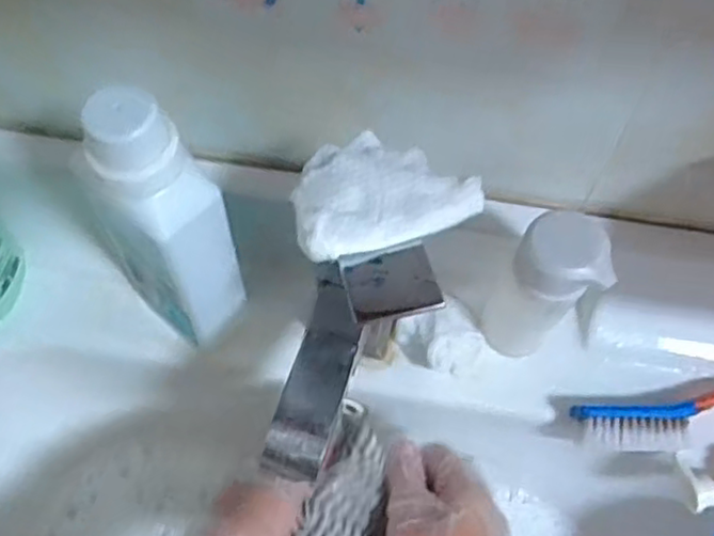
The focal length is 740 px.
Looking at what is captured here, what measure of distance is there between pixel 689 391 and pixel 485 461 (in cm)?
15.4

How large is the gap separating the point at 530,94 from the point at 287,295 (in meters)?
0.202

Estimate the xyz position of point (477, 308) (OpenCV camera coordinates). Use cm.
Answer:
(8.2, 2.7, 50.4)

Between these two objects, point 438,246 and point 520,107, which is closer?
point 520,107

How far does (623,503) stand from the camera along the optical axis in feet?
1.684

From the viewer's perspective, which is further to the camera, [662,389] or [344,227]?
[662,389]

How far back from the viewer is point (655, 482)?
500 mm

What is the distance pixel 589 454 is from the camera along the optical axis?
529mm

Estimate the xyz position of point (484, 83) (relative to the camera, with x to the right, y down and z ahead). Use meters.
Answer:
(0.069, -0.099, 0.399)

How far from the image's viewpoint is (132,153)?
12.76 inches

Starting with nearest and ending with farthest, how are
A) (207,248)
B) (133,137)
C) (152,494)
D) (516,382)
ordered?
(133,137)
(207,248)
(516,382)
(152,494)

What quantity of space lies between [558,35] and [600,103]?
5.5 cm

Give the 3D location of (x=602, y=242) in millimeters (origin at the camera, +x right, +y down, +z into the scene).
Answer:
(126, -13, 378)

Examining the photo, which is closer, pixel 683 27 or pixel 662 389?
pixel 683 27

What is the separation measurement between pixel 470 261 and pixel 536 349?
7.4cm

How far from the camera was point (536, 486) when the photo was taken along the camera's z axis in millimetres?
543

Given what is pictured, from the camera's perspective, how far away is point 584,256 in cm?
37.5

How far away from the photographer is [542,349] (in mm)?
499

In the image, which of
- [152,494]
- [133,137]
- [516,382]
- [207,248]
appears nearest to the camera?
[133,137]

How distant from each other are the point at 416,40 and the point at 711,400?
0.293 meters

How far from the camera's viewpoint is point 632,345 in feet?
1.629

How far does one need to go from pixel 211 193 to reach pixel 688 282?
324mm

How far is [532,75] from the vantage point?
1.263 feet
